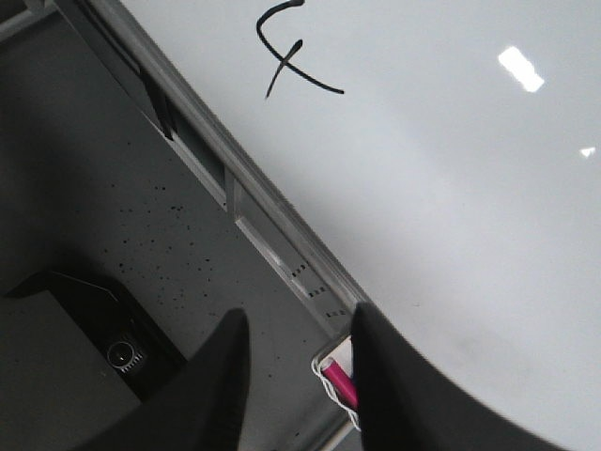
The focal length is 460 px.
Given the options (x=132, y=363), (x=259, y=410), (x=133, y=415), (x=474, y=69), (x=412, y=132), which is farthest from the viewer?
(x=259, y=410)

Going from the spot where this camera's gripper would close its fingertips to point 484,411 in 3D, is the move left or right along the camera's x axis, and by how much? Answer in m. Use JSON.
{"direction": "right", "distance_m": 0.027}

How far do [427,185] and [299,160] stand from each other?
88mm

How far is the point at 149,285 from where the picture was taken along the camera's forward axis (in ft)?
3.773

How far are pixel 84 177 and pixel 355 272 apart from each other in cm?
107.8

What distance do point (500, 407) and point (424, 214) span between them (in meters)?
0.132

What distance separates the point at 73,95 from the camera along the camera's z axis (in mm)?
1242

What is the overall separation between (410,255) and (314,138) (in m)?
0.097

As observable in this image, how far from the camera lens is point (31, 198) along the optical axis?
1.165m

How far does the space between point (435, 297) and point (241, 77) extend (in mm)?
193

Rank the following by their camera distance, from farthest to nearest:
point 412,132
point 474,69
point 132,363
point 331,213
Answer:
point 132,363, point 331,213, point 412,132, point 474,69

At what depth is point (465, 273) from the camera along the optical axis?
0.905ft

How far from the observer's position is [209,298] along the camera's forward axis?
116.0 centimetres

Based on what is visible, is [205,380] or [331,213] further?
[331,213]

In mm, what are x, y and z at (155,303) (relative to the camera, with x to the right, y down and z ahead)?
(-368, 218, 1141)

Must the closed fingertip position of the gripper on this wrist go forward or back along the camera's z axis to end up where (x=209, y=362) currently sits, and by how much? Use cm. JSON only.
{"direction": "back", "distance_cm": 3.2}

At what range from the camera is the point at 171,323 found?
1133 millimetres

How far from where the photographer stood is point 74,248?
115.0 cm

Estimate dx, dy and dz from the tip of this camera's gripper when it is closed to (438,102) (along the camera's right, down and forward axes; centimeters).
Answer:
(7.3, -9.4, 13.6)

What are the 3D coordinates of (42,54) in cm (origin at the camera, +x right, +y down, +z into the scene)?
(-70.7, -43.5, 125.4)

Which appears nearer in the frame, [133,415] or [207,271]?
[133,415]

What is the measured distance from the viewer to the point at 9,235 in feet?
3.728

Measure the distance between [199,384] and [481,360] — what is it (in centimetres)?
25.4

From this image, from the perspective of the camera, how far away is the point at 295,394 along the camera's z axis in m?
1.130

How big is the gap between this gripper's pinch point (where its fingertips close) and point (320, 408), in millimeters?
1104

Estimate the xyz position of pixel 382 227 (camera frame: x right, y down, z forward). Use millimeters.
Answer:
(50, 8, 295)

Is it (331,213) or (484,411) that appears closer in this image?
(484,411)
